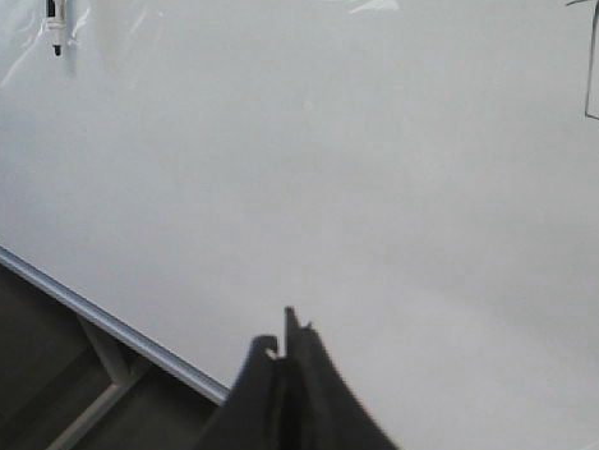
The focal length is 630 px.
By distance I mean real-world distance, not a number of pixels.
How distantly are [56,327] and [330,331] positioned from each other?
3.081 feet

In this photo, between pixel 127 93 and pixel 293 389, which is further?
pixel 127 93

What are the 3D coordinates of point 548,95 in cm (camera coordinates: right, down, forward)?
(12.9, -6.7, 33.1)

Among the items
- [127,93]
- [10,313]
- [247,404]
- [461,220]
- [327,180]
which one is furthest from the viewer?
[10,313]

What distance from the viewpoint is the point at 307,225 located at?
435 mm

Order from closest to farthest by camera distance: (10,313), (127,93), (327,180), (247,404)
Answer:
(247,404)
(327,180)
(127,93)
(10,313)

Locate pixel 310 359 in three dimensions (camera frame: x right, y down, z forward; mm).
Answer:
(2, 21, 101)

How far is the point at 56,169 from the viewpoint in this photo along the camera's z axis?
0.59 m

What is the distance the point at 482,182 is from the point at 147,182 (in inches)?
10.97

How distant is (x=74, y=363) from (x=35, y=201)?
30.91 inches

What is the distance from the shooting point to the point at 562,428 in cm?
35.8

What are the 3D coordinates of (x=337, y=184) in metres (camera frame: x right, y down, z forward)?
(0.025, -0.027, 0.414)

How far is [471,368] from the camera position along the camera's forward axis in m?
0.38

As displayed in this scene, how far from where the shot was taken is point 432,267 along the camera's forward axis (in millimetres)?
386

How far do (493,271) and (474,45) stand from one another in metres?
0.13

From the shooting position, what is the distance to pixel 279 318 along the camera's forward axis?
466 mm

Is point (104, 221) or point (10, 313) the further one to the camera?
point (10, 313)

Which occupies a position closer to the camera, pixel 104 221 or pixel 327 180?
pixel 327 180

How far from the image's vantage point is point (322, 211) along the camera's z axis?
425 millimetres

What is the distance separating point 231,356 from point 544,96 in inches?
11.87

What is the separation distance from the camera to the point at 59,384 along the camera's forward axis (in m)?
1.30

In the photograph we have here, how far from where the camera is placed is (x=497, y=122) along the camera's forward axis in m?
0.35

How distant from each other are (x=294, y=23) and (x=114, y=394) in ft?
3.55
